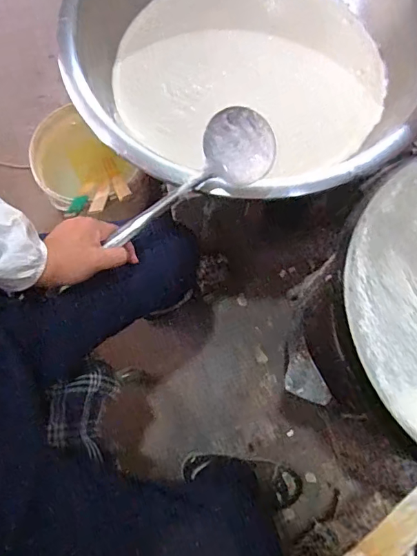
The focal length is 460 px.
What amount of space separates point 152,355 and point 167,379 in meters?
0.07

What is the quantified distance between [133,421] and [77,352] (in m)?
0.48

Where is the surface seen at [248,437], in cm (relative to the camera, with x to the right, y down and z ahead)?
(9.3, 37.2, 112.4)

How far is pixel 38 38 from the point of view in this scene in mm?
1554

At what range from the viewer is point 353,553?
405 mm

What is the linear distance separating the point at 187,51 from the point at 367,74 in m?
0.35

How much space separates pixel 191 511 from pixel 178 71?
2.377 ft

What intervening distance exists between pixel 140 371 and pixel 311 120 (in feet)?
2.24

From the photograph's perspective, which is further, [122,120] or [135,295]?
[122,120]

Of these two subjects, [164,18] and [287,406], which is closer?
[164,18]

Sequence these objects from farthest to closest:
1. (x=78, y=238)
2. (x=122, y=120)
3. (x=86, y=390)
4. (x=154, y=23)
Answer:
(x=154, y=23) → (x=122, y=120) → (x=86, y=390) → (x=78, y=238)

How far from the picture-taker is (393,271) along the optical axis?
0.51 m

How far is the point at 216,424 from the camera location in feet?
3.74

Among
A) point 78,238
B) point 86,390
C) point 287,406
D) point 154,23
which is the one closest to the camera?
point 78,238

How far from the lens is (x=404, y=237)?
521 mm

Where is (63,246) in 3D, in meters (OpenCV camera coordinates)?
(-0.168, -0.036, 0.529)

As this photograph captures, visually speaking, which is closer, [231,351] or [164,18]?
[164,18]

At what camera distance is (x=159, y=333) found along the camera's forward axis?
1.17 meters

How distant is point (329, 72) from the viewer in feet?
2.80

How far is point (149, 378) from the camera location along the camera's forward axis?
1.15m

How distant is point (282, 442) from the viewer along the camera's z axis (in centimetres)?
110.5

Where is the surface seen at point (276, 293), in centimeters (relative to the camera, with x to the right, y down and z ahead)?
(17.9, 3.8, 122.5)

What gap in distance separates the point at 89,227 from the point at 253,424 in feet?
2.47
